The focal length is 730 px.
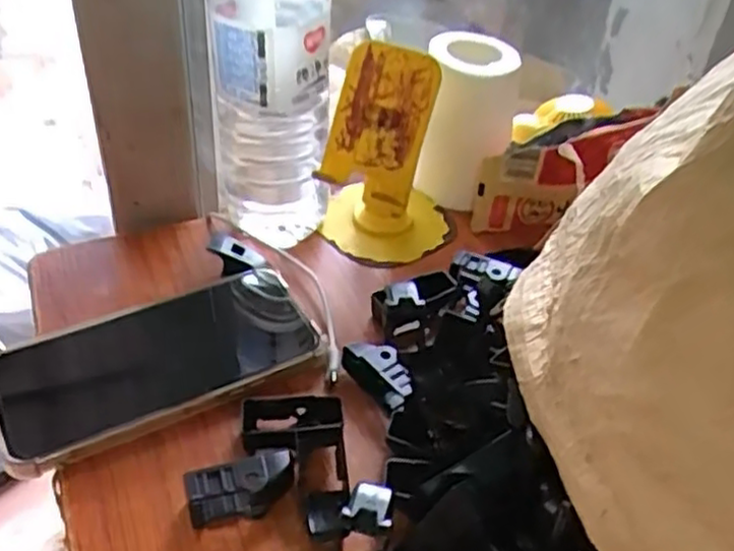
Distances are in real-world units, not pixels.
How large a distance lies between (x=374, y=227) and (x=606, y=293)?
0.953ft

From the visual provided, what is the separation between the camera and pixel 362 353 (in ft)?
1.30

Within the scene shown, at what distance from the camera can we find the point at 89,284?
45.5 centimetres

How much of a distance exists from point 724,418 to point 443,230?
1.125 ft

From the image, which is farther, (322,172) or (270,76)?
(322,172)

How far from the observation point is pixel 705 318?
7.71 inches

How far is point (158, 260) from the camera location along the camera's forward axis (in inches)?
18.64

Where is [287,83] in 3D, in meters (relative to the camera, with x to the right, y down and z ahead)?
(-0.046, -0.110, 0.419)

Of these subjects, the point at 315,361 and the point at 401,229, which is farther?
the point at 401,229

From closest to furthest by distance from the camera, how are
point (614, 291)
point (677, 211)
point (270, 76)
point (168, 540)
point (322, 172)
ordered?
point (677, 211), point (614, 291), point (168, 540), point (270, 76), point (322, 172)

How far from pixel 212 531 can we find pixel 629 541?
189mm

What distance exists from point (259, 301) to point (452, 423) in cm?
19.7

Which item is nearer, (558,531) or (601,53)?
(558,531)

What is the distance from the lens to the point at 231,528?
1.092 ft

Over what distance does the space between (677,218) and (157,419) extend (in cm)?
26.6

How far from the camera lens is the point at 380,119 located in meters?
0.45

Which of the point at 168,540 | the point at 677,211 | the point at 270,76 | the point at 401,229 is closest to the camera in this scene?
the point at 677,211

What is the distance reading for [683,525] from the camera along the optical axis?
7.92 inches

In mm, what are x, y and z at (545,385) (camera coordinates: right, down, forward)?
(64, 40, 263)

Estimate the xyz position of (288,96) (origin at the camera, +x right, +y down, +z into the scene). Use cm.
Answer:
(-4.6, -10.5, 42.8)

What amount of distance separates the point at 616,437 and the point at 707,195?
78 mm

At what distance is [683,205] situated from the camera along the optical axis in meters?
0.20

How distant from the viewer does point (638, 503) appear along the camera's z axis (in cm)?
21.5
